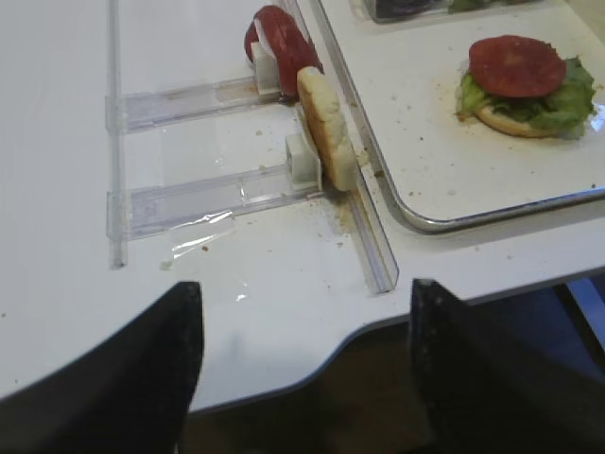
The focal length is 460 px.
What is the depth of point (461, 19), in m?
0.443
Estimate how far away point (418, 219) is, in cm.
31.3
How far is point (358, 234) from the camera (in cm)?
32.3
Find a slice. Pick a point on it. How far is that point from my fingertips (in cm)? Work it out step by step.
Where the fingertips would meet: at (307, 311), depth ≈ 12.1 cm
Slice: at (319, 101), depth ≈ 27.3 cm
Forward = object depth - fingertip depth = 27.3 - 12.1 = 15.2 cm
Right of the fingertips ≈ 0.8 cm
Down from the fingertips ≈ -8.9 cm
Total distance = sqrt(forward^2 + right^2 + down^2) = sqrt(15.2^2 + 0.8^2 + (-8.9)^2) = 17.6 cm
